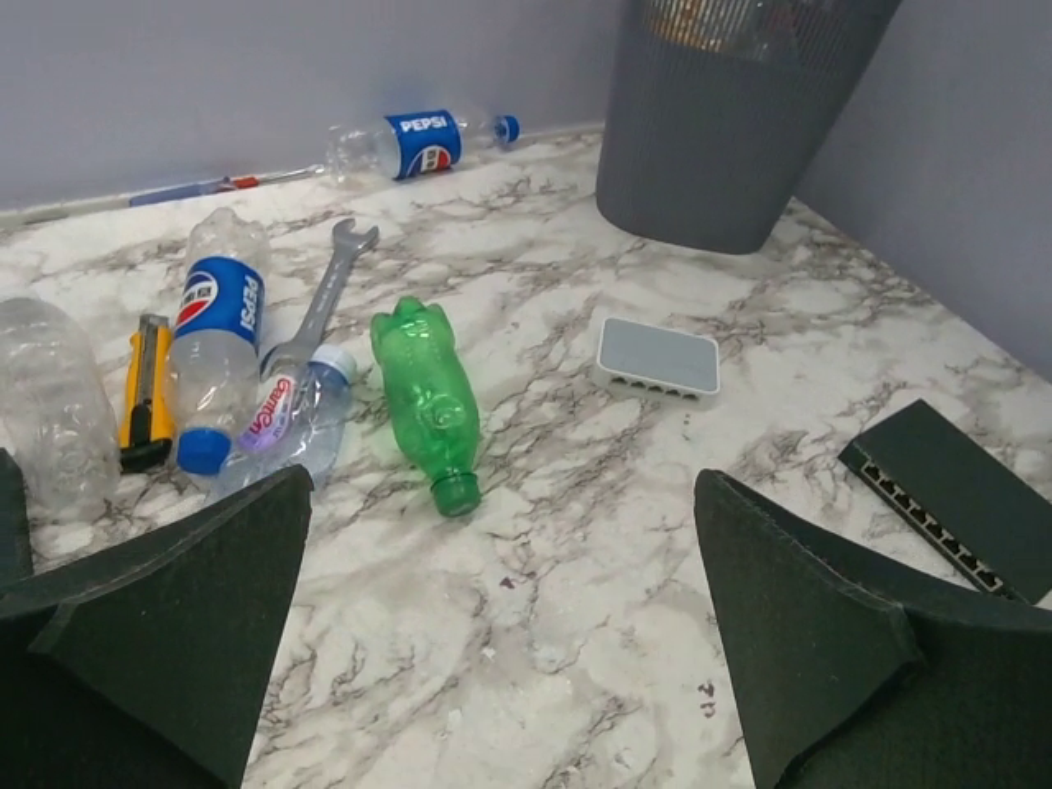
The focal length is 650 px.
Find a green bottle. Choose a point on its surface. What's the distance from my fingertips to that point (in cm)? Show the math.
Where the fingertips would meet: at (502, 484), depth: about 14.9 cm
Green bottle: at (433, 406), depth: about 43.4 cm
Forward = object depth - fingertip depth = 43.4 - 14.9 = 28.5 cm
Right of the fingertips: about -5.9 cm
Down from the fingertips: about -1.6 cm
Total distance = sqrt(forward^2 + right^2 + down^2) = sqrt(28.5^2 + (-5.9)^2 + (-1.6)^2) = 29.1 cm
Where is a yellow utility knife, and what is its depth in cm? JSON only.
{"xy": [148, 431], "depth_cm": 42.4}
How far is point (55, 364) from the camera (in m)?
0.448
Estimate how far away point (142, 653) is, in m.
0.085
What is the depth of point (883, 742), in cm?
7.2
